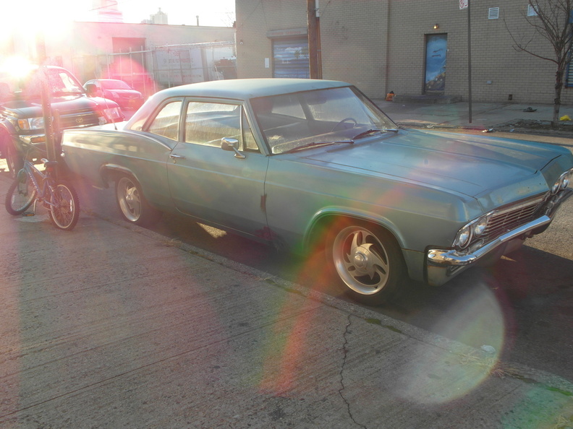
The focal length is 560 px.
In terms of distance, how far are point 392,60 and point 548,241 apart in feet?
58.0

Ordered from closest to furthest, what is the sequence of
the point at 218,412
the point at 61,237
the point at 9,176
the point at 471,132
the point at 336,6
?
the point at 218,412
the point at 61,237
the point at 9,176
the point at 471,132
the point at 336,6

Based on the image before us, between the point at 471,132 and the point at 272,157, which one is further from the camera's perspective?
the point at 471,132

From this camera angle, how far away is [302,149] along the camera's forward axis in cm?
461

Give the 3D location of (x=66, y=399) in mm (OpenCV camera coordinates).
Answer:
(-1215, 1024, 3113)

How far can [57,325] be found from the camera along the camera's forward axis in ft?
13.2

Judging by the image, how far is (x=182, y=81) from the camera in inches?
1230

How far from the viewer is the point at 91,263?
5.26 m

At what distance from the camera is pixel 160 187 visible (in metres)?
5.57

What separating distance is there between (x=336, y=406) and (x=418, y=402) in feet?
1.43

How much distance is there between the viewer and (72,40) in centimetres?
4012

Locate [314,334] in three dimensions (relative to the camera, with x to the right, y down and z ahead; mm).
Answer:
(187, 803, 3787)

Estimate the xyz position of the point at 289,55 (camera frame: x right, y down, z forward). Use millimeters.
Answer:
(147, -7184, 25531)

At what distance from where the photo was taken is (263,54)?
2648cm

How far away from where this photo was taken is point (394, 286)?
155 inches

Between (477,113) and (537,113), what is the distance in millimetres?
1665

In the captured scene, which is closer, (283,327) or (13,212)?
(283,327)

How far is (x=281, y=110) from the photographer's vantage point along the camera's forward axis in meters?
4.92

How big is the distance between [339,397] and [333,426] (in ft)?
0.83

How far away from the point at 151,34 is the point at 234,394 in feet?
146

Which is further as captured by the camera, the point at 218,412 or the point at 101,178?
the point at 101,178

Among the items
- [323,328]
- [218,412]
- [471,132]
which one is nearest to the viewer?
[218,412]

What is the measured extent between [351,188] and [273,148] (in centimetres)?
95
